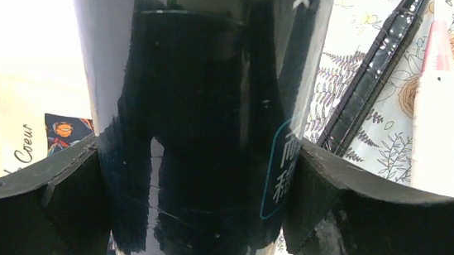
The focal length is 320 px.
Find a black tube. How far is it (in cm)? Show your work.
Position in the image: (401, 26)
Endpoints: (369, 49), (395, 65)
Size in pixels = sqrt((395 - 369)^2 + (65 - 49)^2) = 31 px
Actual size: about 2.4 cm
Depth = focal length * actual size / size in pixels = 320 * 2.4 / 31 = 24.8 cm
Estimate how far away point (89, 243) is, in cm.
7.6
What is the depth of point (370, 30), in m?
0.309
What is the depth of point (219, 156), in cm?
7.7
